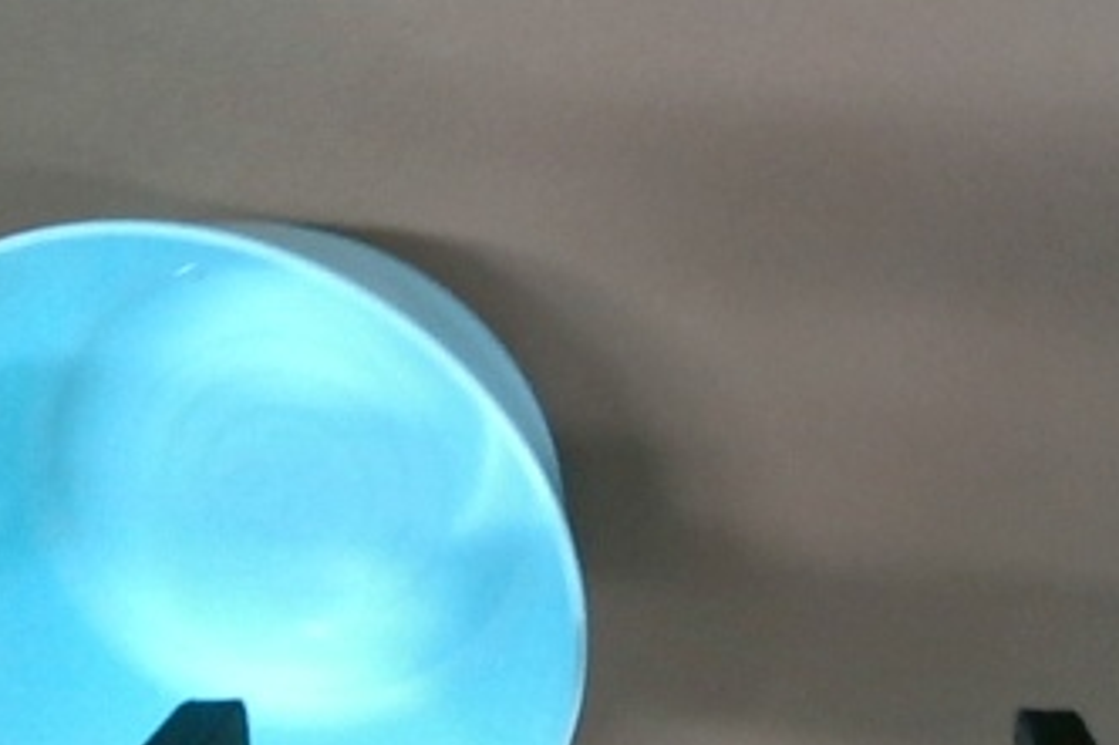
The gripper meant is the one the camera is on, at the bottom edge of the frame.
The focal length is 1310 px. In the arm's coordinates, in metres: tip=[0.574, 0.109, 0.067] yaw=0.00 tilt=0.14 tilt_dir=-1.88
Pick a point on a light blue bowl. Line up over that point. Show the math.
Light blue bowl: pixel (119, 470)
Where the gripper would land: (680, 511)
Gap right in the picture ~ -0.099 m
Gap up in the picture ~ 0.009 m
Picture right, in the arm's axes = (cos(yaw), sin(yaw)) = (cos(0.00), sin(0.00)) = (1.000, 0.000)
Picture up, in the arm's axes = (-sin(yaw), cos(yaw)) = (0.000, 1.000)
Move = gap right * picture right + gap up * picture up = -0.099 * (1.000, 0.000) + 0.009 * (0.000, 1.000) = (-0.099, 0.009) m
Target = tip + move = (0.574, 0.109) + (-0.099, 0.009) = (0.475, 0.118) m
Distance to move = sqrt((-0.099)**2 + 0.009**2) = 0.099 m
Lined up already (within 0.02 m)? 0.099 >= 0.02, so no
